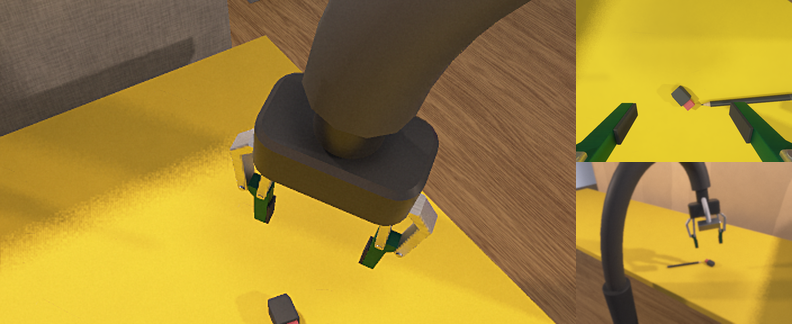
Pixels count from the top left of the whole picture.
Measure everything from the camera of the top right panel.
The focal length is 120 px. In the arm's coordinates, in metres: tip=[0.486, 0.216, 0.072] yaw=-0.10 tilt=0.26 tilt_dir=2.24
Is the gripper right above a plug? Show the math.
Plug: at (683, 97)
Spot straight below the gripper: (695, 84)
Error right in the picture ≈ -0.017 m
Error up in the picture ≈ -0.020 m
Picture right, in the arm's axes = (cos(yaw), sin(yaw)) = (cos(-0.10), sin(-0.10)) = (0.995, -0.100)
Picture up, in the arm's axes = (-sin(yaw), cos(yaw)) = (0.100, 0.995)
Move = error right × picture right + error up × picture up = -0.017 × (0.995, -0.100) + (-0.020) × (0.100, 0.995) = (-0.019, -0.018) m
New position = tip + move = (0.486, 0.216) + (-0.019, -0.018) = (0.467, 0.198) m
Distance to move = √((-0.019)² + (-0.018)²) = 0.026 m
Lined up (within 0.02 m)? 0.026 ≥ 0.02, so no
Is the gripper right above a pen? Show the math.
Pen: at (750, 100)
Spot straight below the gripper: (695, 84)
Error right in the picture ≈ 0.087 m
Error up in the picture ≈ -0.021 m
Picture right, in the arm's axes = (cos(yaw), sin(yaw)) = (cos(-0.10), sin(-0.10)) = (0.995, -0.100)
Picture up, in the arm's axes = (-sin(yaw), cos(yaw)) = (0.100, 0.995)
Move = error right × picture right + error up × picture up = 0.087 × (0.995, -0.100) + (-0.021) × (0.100, 0.995) = (0.084, -0.030) m
New position = tip + move = (0.486, 0.216) + (0.084, -0.030) = (0.570, 0.186) m
Distance to move = √(0.084² + (-0.030)²) = 0.089 m
Lined up (within 0.02 m)? 0.089 ≥ 0.02, so no
